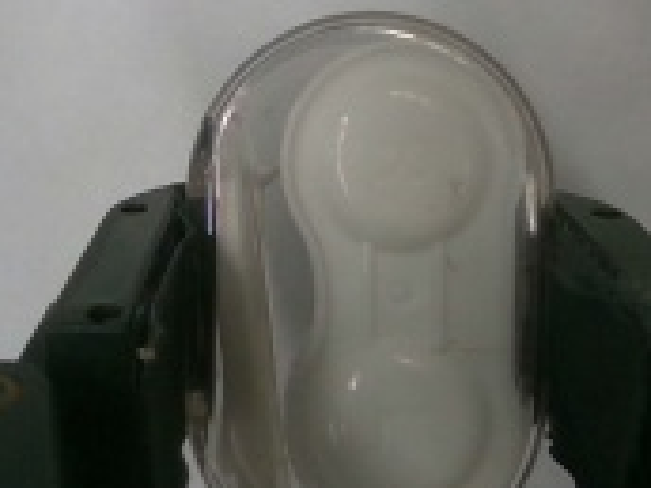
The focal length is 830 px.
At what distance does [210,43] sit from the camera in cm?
14.7

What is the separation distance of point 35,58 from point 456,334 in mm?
103

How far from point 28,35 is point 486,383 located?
0.358ft

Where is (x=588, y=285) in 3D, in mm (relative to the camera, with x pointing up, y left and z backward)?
(-4, -25, -80)

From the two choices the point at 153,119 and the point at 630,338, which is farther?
the point at 153,119

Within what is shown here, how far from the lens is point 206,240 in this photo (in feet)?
0.296

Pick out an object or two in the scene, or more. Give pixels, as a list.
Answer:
- clear oval case (369, 300)

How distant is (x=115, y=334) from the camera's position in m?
0.069

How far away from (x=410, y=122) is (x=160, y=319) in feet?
0.099

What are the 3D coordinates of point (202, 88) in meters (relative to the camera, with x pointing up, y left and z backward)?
(0.028, 0.022, -0.147)

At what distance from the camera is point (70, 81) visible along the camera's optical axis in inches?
5.81

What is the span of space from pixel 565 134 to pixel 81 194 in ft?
0.286

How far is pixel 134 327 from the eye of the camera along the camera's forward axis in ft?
0.235

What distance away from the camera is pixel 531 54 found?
14.6 cm

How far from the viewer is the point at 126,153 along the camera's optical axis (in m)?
0.148

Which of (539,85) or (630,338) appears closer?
(630,338)

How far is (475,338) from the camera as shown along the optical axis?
0.082 meters
